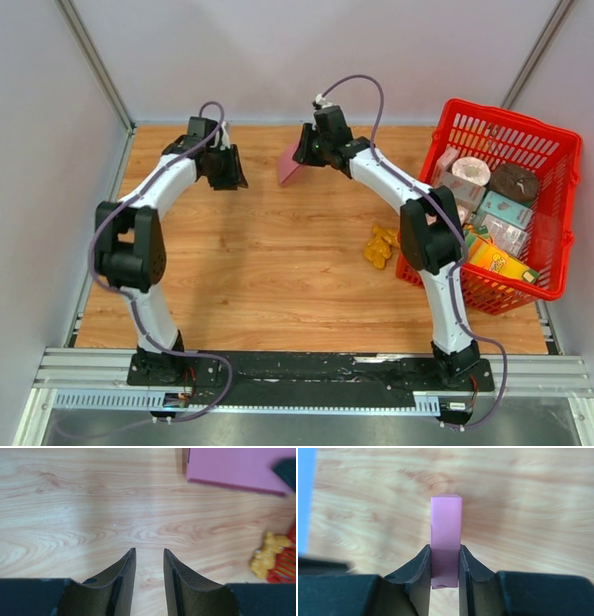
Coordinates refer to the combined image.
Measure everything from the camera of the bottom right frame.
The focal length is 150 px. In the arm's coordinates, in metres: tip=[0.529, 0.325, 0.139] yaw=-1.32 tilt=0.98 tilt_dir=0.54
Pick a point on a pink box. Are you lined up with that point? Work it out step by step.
Pink box: pixel (446, 522)
Spot straight below the gripper: (468, 544)
Offset right in the image ~ 0.019 m (measured parallel to the ground, though from here the point appears left of the landing spot)
Offset up in the image ~ 0.024 m
Image right, in the arm's axes = (cos(yaw), sin(yaw)) = (cos(-1.32), sin(-1.32)) = (0.248, -0.969)
Image up, in the arm's axes = (-sin(yaw), cos(yaw)) = (0.969, 0.248)
Move = offset right * image right + offset up * image up = 0.019 * (0.248, -0.969) + 0.024 * (0.969, 0.248) = (0.028, -0.012) m
Goal = tip + move = (0.529, 0.325) + (0.028, -0.012) = (0.557, 0.313) m
Length of the move = sqrt(0.028**2 + (-0.012)**2) = 0.030 m
Lined up (within 0.02 m)? 0.030 >= 0.02, so no
